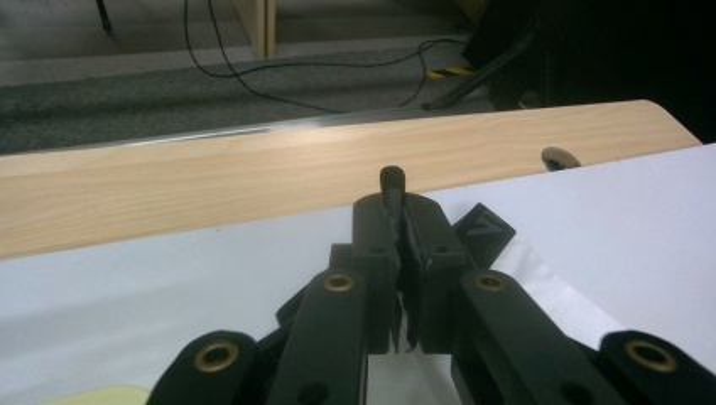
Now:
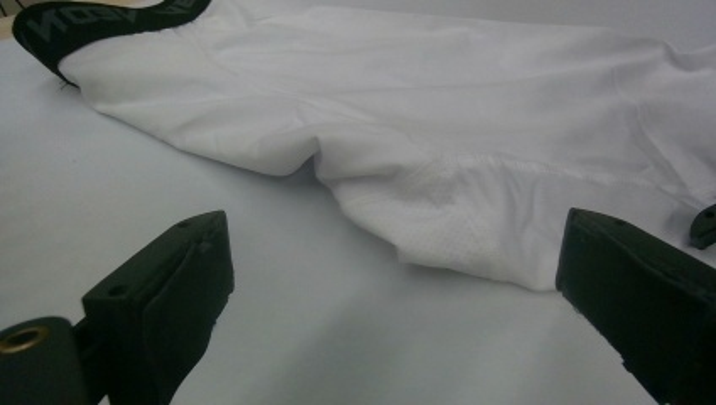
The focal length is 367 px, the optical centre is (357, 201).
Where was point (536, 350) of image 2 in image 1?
out of view
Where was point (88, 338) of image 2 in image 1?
on the gripper
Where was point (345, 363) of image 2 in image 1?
out of view
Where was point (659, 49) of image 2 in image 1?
out of view
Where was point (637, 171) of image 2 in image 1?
out of view
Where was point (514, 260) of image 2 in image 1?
out of view
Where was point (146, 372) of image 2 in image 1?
on the gripper
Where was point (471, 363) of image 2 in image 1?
out of view
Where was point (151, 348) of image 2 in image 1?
on the gripper
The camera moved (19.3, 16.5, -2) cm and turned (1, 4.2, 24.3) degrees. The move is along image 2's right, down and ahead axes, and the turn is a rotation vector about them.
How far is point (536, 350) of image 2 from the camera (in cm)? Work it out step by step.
Match in image 1: out of view, so can't triangulate
Estimated depth ≈ 13.6 cm
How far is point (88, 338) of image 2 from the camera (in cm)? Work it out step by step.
Match in image 1: it moves with the camera, so can't triangulate
Estimated depth ≈ 6.0 cm
